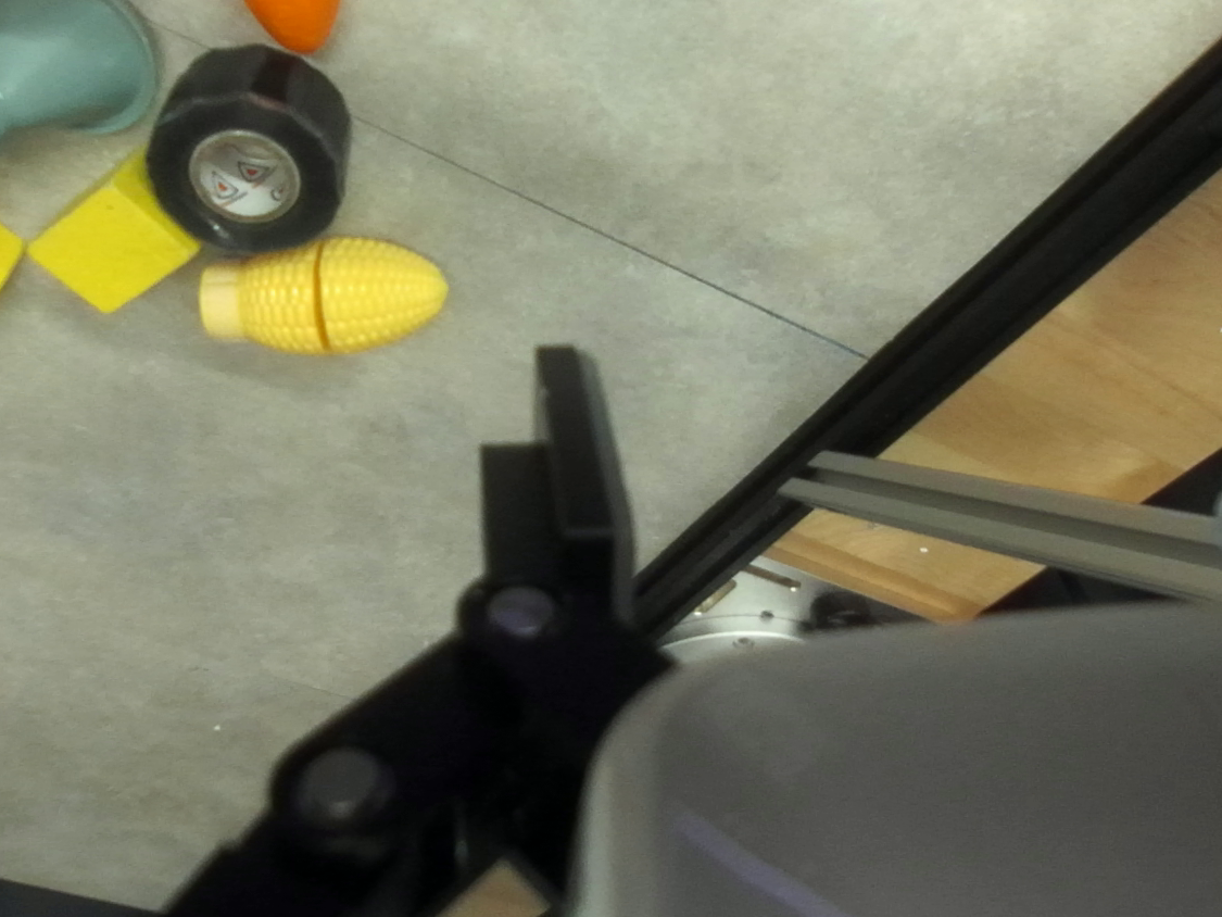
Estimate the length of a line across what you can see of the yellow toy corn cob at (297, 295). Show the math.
True size: about 8.0 cm
Endpoints: (199, 295), (446, 295)
Size in the image = 446 - 199 = 247 px
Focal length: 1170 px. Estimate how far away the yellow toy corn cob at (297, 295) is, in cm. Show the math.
Depth = focal length * true size / size in the image = 1170 * 8.0 / 247 = 37.9 cm
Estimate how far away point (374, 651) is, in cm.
56.5
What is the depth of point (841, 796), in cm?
7.1
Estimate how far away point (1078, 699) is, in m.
0.08
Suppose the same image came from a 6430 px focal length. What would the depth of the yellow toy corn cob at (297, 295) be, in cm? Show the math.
Depth = focal length * true size / size in the image = 6430 * 8.0 / 247 = 208.3 cm
